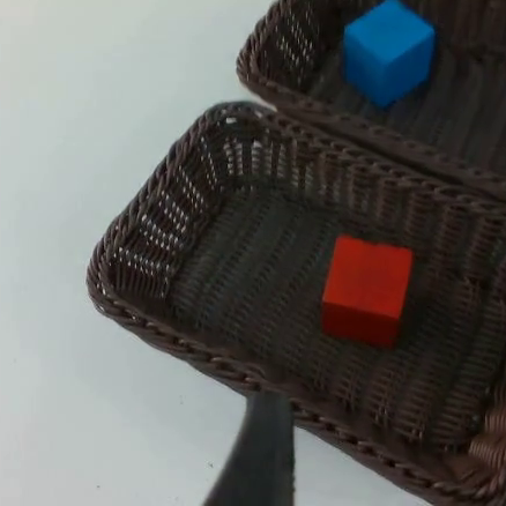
I'm wondering whether the red cube seen at [369, 274] is less wide than 4 inches. Reply YES or NO.

YES

If you stretched a string from the blue cube seen at [388, 43] straight to the red cube seen at [369, 274], how long would it be? Answer in a sentence.

The direct distance between the blue cube seen at [388, 43] and the red cube seen at [369, 274] works out to 7.5 inches.

In this image, is the blue cube seen at [388, 43] narrower than 5 inches? Reply YES or NO.

YES

The blue cube seen at [388, 43] and the red cube seen at [369, 274]: which one is nearer to the camera? Answer in a sentence.

Between the blue cube seen at [388, 43] and the red cube seen at [369, 274], the one more in the foreground is the red cube.

